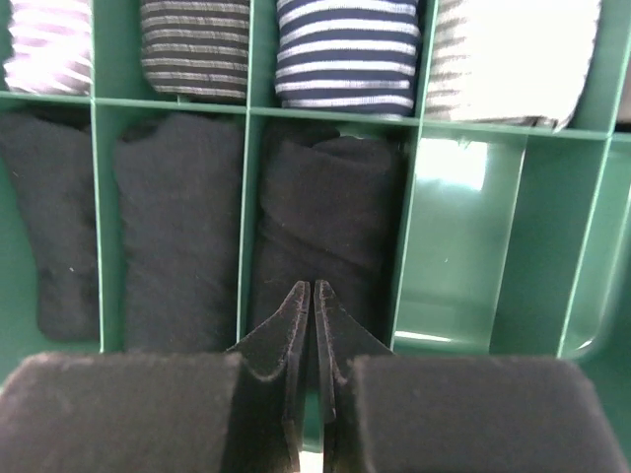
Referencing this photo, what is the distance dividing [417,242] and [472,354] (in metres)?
0.070

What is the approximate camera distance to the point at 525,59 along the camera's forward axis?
0.128 m

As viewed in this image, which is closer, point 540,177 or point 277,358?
point 277,358

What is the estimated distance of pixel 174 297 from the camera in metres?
0.156

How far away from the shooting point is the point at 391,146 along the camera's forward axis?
0.465 feet

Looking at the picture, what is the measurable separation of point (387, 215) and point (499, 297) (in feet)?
0.327

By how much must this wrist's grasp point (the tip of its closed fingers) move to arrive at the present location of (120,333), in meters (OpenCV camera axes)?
(-0.082, 0.021, 0.016)

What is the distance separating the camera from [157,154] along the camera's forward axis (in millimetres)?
140

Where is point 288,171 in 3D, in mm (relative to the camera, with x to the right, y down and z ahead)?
(-10, -25, 139)

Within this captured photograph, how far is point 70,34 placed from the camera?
0.491 ft

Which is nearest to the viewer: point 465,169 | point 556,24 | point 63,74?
point 556,24

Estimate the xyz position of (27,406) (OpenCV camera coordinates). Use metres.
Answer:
(-0.024, 0.014, 0.032)

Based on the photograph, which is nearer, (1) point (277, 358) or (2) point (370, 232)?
(1) point (277, 358)

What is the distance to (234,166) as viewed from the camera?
14.0 cm

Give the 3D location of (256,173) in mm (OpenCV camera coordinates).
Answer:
(-22, -25, 145)

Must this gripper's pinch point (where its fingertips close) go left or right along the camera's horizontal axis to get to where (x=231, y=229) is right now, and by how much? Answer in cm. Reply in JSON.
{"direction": "left", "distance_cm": 3.0}

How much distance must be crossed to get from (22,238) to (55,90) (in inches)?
2.88

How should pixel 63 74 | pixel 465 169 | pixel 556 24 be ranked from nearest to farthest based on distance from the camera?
pixel 556 24 → pixel 63 74 → pixel 465 169

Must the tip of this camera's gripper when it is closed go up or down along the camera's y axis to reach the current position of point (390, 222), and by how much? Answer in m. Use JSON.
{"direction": "up", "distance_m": 0.026}

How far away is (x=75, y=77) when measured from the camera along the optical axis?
0.153 meters

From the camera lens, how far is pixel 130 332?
163 mm

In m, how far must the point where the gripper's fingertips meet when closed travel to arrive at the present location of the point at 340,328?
0.053

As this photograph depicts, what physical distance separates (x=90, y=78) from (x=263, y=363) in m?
0.145

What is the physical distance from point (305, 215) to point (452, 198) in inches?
3.68

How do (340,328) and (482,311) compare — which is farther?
(482,311)

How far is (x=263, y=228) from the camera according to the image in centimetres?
14.7

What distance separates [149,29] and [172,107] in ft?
0.118
